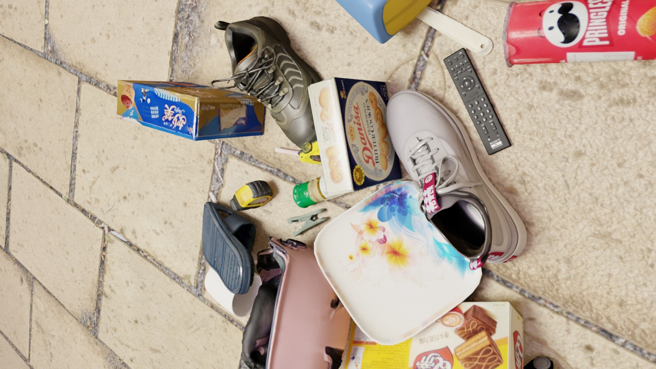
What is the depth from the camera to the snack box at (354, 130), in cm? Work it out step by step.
Edge pixels: (338, 77), (357, 190)
Actual size across the view ≈ 15.5 cm
Size in pixels = √((357 - 338)² + (190 - 77)²) = 115 px
Focal length ≈ 470 px
Depth = focal length × actual size / size in pixels = 470 × 15.5 / 115 = 63.3 cm
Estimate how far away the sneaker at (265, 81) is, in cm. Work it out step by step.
Edge pixels: (218, 21), (315, 140)
Actual size across the view ≈ 23.2 cm
Size in pixels = √((315 - 218)² + (140 - 21)²) = 154 px
Depth = focal length × actual size / size in pixels = 470 × 23.2 / 154 = 70.8 cm
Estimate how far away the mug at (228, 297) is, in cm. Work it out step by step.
Edge pixels: (205, 276), (261, 284)
Actual size across the view ≈ 10.6 cm
Size in pixels = √((261 - 205)² + (284 - 276)²) = 57 px
Depth = focal length × actual size / size in pixels = 470 × 10.6 / 57 = 87.4 cm
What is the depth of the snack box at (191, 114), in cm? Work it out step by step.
Edge pixels: (117, 99), (264, 123)
Actual size across the view ≈ 25.6 cm
Size in pixels = √((264 - 117)² + (123 - 99)²) = 149 px
Depth = focal length × actual size / size in pixels = 470 × 25.6 / 149 = 80.8 cm
